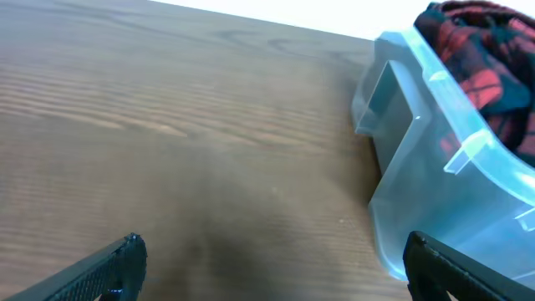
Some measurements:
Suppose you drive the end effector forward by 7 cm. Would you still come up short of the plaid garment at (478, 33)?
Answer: Yes
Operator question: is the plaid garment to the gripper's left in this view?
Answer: No
